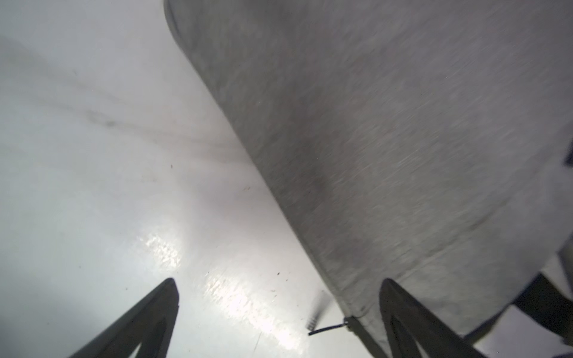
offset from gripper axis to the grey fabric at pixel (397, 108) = right: 8 cm and up: 6 cm
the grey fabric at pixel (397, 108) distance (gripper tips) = 13 cm
